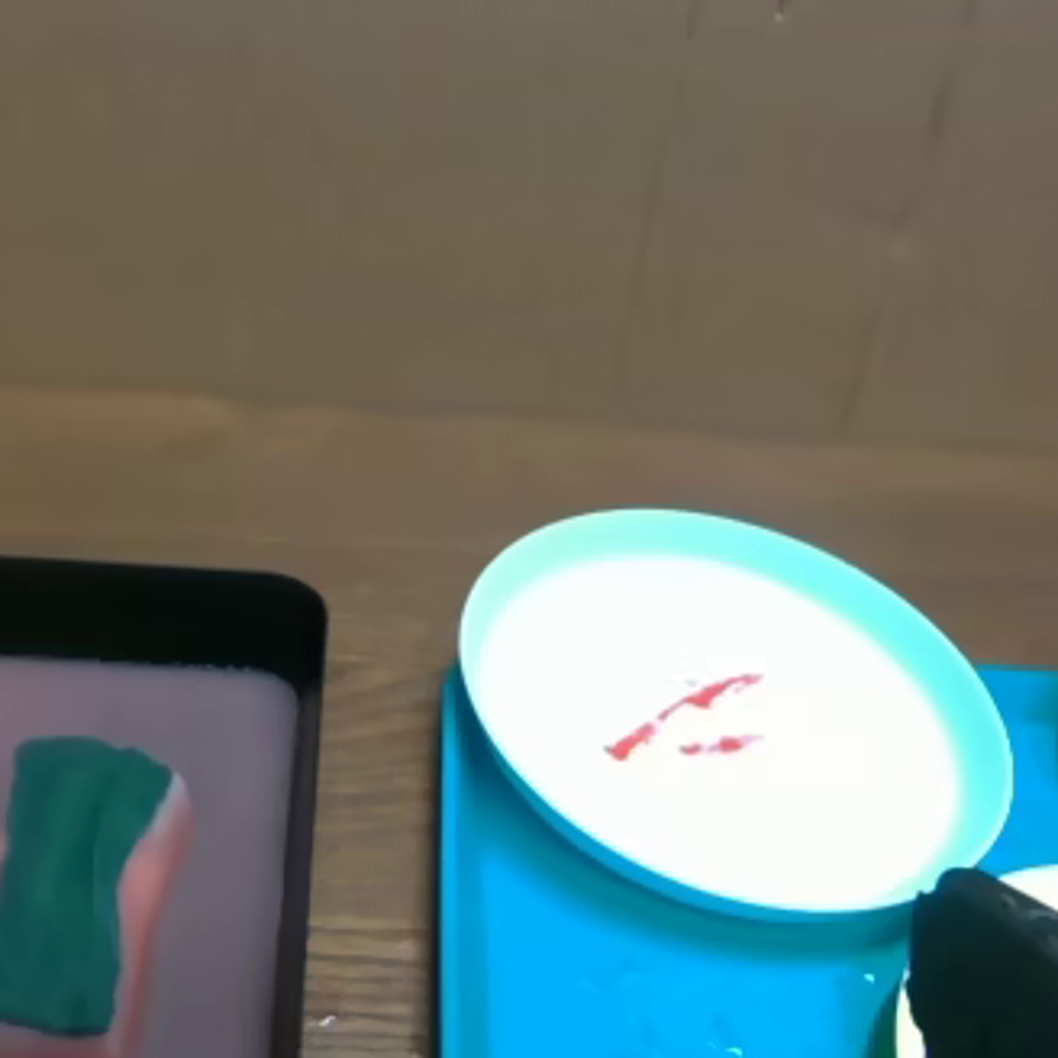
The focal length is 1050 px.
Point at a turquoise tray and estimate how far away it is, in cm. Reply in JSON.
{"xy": [637, 1011], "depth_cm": 27.2}
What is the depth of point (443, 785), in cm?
31.6
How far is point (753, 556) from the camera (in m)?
0.422
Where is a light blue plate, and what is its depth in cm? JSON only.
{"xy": [585, 540], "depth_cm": 41.3}
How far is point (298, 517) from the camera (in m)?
0.485
